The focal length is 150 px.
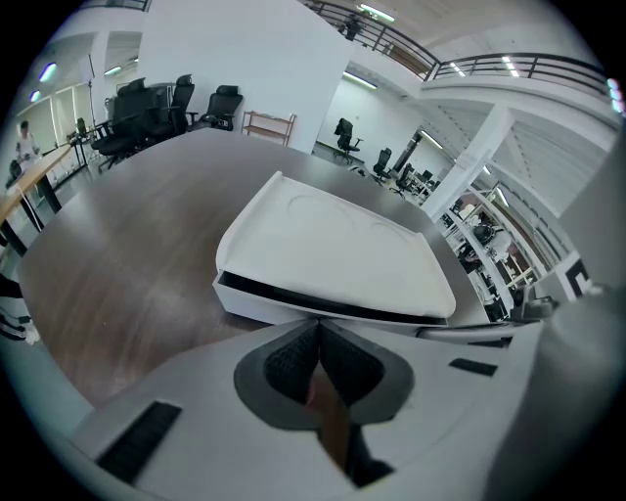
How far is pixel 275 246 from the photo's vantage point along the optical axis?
0.111 m

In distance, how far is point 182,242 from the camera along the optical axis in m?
0.155

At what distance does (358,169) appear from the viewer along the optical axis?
2.219 meters

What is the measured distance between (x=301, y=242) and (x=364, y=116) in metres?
5.333

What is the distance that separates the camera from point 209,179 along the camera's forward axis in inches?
9.91

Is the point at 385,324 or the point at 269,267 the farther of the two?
the point at 385,324

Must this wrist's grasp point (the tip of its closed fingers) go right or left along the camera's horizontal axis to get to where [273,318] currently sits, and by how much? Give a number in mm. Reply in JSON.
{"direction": "left", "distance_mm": 45}

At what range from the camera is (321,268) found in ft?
0.375

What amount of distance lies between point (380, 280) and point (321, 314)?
0.209ft

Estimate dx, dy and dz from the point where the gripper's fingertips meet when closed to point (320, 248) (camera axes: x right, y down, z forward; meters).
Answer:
(-0.003, -0.052, 0.018)

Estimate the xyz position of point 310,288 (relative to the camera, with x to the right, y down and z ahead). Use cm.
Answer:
(-0.3, 2.9, 10.1)

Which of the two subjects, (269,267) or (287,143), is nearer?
(269,267)

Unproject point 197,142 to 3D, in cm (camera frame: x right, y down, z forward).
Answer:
(-39.0, -34.7, 34.8)

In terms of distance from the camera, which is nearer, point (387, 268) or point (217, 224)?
point (387, 268)

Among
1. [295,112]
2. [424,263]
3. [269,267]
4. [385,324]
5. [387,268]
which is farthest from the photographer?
[295,112]

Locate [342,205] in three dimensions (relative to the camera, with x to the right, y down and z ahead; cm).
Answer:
(3.7, -5.3, 18.6)

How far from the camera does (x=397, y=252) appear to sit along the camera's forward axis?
0.167 m

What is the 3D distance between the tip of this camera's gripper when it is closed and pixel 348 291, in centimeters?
2.6

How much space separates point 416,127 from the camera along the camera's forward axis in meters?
3.444

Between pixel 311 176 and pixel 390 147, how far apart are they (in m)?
5.416

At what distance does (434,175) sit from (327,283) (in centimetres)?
764.1

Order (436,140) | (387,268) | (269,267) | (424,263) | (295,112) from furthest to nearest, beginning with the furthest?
1. (436,140)
2. (295,112)
3. (424,263)
4. (387,268)
5. (269,267)

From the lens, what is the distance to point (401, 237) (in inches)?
7.72

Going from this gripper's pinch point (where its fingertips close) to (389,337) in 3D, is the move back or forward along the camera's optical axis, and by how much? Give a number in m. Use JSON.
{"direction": "back", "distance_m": 0.042}

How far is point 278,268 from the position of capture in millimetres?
100

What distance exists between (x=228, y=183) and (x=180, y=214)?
0.122 m

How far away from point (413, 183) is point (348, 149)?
10.871ft
